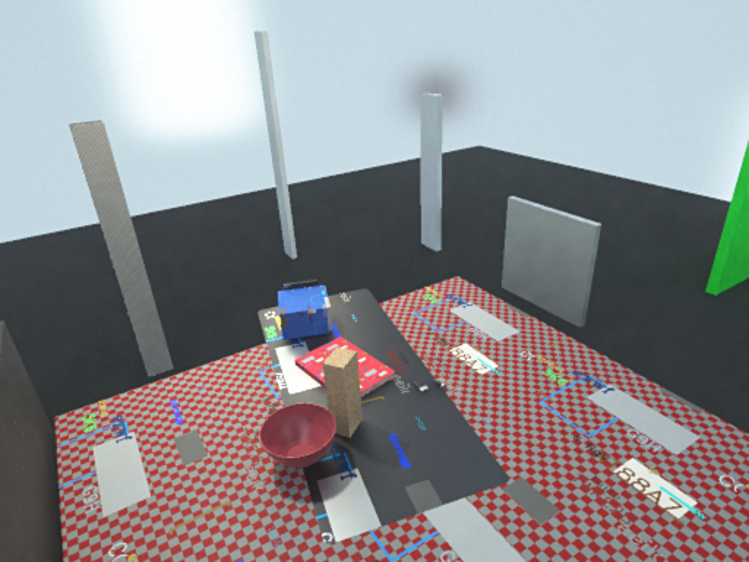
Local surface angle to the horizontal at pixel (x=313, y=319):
90 deg
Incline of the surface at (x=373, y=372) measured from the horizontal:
1 deg
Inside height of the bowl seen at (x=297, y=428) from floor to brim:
0.056m
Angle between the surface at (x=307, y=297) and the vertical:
90 deg
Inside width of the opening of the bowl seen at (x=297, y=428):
0.114m
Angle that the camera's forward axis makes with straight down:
63 deg
